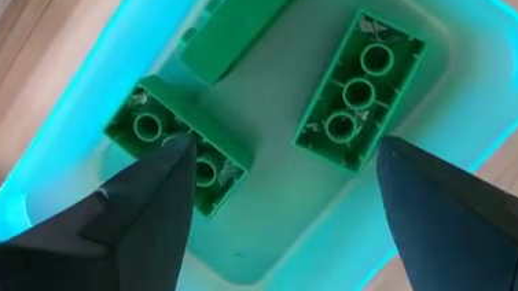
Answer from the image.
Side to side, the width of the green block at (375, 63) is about 3.3 cm.
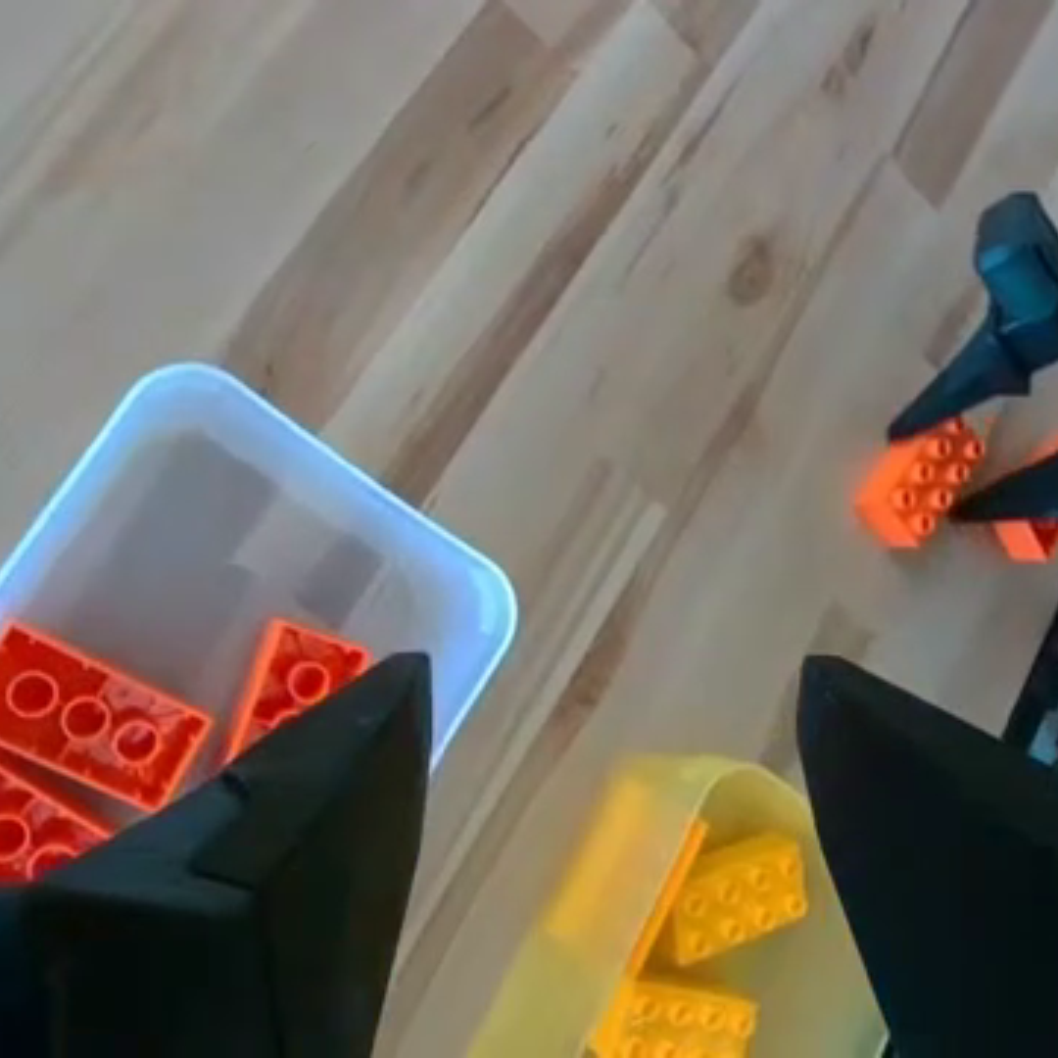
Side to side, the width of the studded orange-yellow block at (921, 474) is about 4.1 cm.
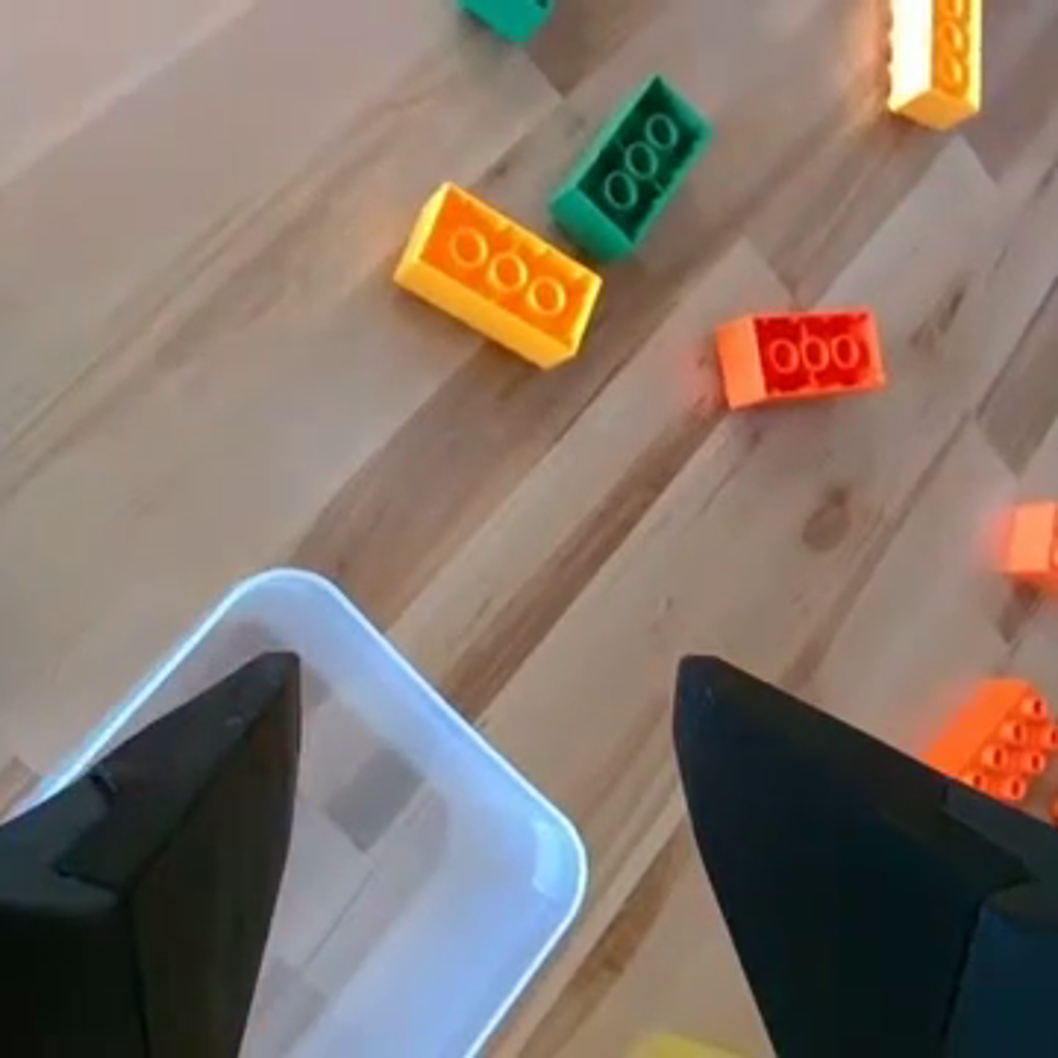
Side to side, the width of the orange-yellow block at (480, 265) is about 3.6 cm.
